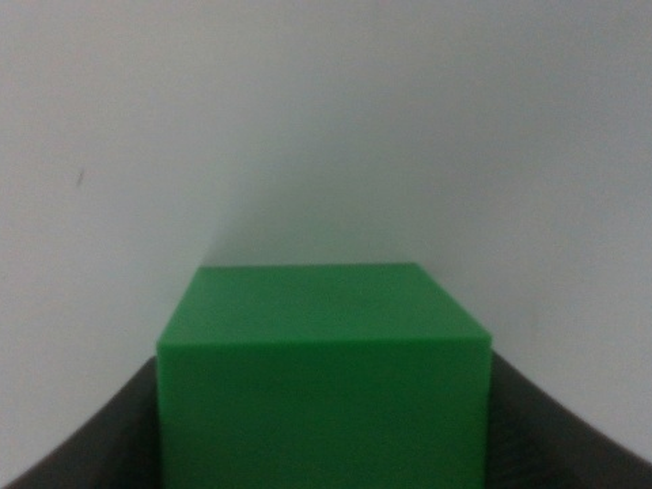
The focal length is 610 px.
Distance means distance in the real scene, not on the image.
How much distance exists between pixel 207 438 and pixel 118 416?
0.01 meters

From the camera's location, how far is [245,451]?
0.302 feet

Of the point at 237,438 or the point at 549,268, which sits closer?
the point at 237,438

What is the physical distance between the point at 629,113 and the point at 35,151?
0.13 metres

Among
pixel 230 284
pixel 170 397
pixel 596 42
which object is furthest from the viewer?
pixel 596 42

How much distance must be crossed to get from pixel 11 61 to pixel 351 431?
100mm

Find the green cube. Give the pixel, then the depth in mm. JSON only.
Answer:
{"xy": [323, 374], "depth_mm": 92}

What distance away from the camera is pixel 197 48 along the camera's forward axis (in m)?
0.13

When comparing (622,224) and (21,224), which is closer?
(21,224)

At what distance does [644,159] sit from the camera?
0.15 metres

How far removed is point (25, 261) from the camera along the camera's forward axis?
0.430ft

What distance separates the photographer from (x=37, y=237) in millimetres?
131

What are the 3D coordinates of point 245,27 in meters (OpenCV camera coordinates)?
(-0.017, -0.046, 0.130)

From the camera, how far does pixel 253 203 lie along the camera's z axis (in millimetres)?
136

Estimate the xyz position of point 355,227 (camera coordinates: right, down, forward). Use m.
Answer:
(0.007, -0.004, 0.141)

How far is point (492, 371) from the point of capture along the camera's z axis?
0.344ft

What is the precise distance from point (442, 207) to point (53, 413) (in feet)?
0.33

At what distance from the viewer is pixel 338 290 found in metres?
0.12
